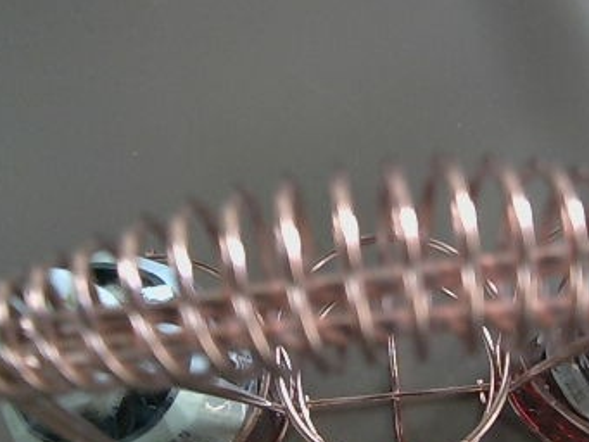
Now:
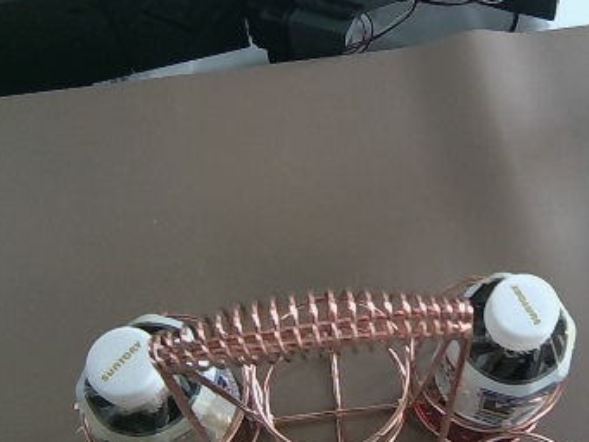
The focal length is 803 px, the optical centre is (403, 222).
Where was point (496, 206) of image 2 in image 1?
[587, 108]
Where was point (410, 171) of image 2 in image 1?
[468, 68]
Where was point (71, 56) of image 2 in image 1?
out of view
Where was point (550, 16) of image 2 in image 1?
out of view
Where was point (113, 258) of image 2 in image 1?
[80, 201]
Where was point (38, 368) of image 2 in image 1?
out of view
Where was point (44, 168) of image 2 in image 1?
out of view
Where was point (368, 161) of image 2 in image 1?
[412, 57]
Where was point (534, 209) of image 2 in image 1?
out of view
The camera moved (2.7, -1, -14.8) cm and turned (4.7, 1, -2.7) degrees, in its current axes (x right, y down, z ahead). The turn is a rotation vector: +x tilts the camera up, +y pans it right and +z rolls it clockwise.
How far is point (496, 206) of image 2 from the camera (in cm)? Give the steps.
Match in image 1: (587, 108)
Lens distortion: small
With the camera's turn undone = (587, 108) rotated by (-4.7, -1, 2.7) degrees = (574, 183)
Parallax in x = 574 − 496 = 78 px
Pixels from centre = 574 − 403 = 171 px
Depth = (focal length × move right − pixels from centre × move ahead) / parallax = (803 × 2.7 − 171 × (-14.8)) / 78 = (2168.1 − (-2530.8)) / 78 = 4698.9 / 78 = 60.2 cm
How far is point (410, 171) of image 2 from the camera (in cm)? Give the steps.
Match in image 1: (468, 68)
Lens distortion: small
With the camera's turn undone = (468, 68) rotated by (-4.7, -1, 2.7) degrees = (459, 138)
Parallax in x = 459 − 410 = 49 px
Pixels from centre = 459 − 403 = 56 px
Depth = (focal length × move right − pixels from centre × move ahead) / parallax = (803 × 2.7 − 56 × (-14.8)) / 49 = (2168.1 − (-828.8)) / 49 = 2996.9 / 49 = 61.2 cm
